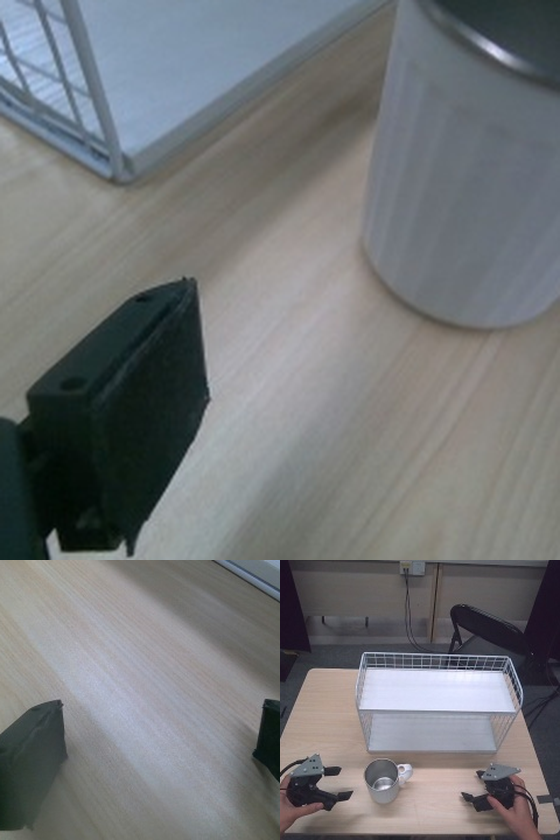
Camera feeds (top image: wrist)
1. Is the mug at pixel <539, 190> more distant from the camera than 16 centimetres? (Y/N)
N
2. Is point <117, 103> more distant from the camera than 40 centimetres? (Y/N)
N
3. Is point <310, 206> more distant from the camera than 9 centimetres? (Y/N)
Y
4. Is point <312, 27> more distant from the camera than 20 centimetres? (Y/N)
Y
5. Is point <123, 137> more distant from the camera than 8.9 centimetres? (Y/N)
Y
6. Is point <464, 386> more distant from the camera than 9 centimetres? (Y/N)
Y
